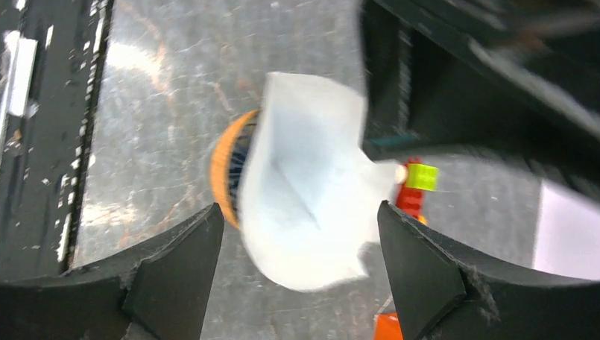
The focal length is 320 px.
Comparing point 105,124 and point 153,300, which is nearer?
point 153,300

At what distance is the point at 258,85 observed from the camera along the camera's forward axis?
1.243ft

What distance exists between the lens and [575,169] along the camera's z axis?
66 millimetres

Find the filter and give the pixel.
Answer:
(308, 195)

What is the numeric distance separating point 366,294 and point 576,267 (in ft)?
1.282

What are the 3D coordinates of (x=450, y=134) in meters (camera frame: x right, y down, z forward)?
(0.048, -0.011, 0.102)

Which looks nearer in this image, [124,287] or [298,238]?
[124,287]

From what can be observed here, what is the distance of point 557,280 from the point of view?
0.200 feet

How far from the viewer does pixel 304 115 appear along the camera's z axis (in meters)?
0.169

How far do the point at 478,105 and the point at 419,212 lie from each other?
0.377m

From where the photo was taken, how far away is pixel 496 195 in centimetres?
53.3

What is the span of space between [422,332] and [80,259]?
0.340 meters

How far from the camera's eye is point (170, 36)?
34.2cm

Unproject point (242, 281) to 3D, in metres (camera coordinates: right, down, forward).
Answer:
(-0.067, 0.131, 0.378)

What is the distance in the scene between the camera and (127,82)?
0.329 metres

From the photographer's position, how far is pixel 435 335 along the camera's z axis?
0.281 ft

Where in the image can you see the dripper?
(226, 173)

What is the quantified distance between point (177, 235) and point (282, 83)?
86 mm

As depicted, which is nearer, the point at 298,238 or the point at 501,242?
the point at 298,238
